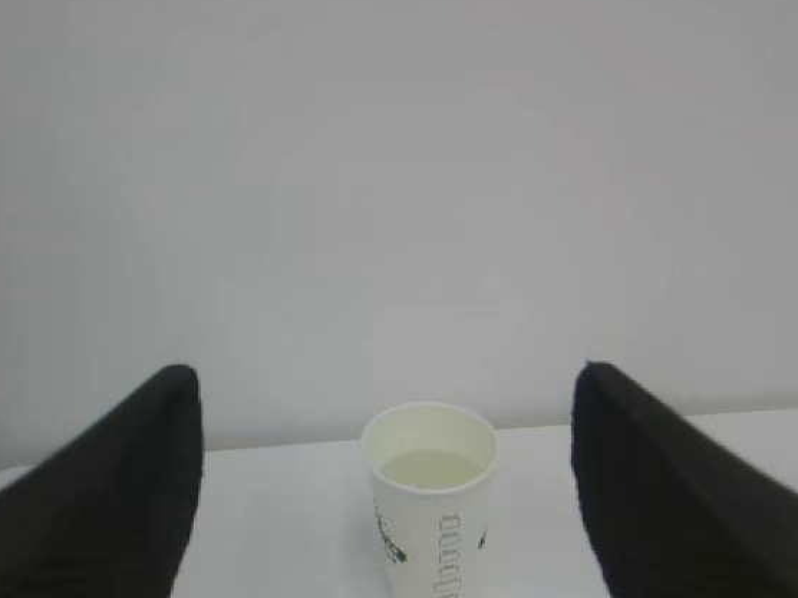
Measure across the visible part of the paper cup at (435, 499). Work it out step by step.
True span ≈ 6.7 cm
Endpoints: (372, 499), (488, 499)
Span in the image = 488 − 372 = 116 px
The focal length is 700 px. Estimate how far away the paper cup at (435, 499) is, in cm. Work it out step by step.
Depth = focal length × true span ÷ span in the image = 700 × 6.7 ÷ 116 = 40.4 cm
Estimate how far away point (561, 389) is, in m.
0.648
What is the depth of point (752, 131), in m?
0.556
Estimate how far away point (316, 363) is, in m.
0.627
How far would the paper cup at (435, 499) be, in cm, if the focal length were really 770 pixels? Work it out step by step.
Depth = focal length × true span ÷ span in the image = 770 × 6.7 ÷ 116 = 44.5 cm
